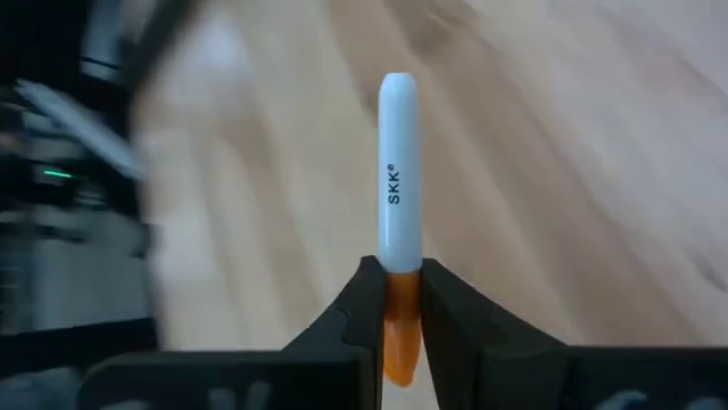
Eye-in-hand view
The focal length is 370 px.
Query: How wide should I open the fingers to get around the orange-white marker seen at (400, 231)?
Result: 1.1cm.
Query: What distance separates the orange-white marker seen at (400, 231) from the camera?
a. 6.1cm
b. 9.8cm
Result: b
